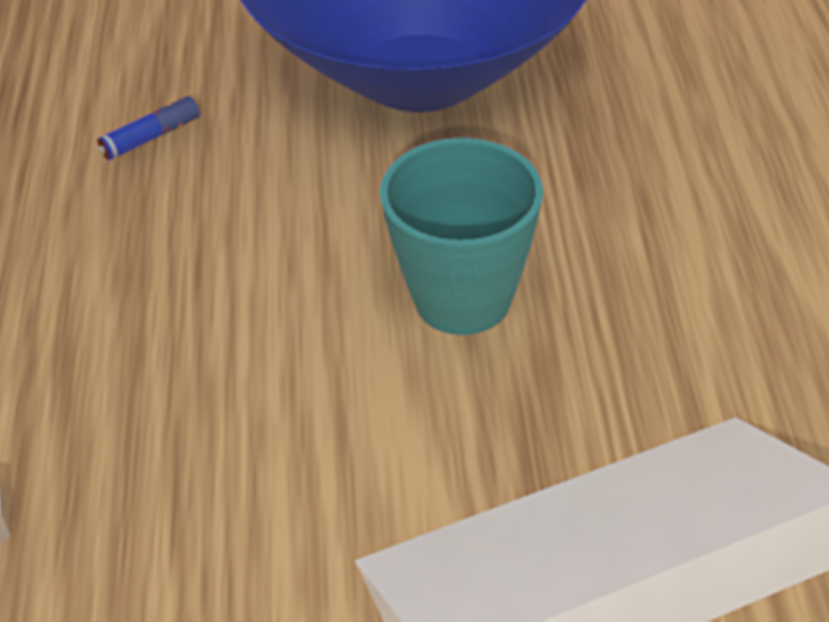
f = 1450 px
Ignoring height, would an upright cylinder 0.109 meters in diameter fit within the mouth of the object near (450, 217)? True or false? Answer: False
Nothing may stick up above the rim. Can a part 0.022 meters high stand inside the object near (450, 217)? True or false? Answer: True
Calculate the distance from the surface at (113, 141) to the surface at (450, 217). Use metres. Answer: 0.153 meters
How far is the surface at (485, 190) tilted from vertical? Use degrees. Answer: 10 deg
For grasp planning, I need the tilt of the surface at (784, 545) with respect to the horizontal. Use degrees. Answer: 90 deg
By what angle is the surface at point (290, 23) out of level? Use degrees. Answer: 50 deg
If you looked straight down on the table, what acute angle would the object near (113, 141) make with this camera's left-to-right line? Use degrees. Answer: 39 deg
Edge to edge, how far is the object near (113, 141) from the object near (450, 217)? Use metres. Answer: 0.133 meters
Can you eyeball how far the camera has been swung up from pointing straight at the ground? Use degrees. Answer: 44 deg
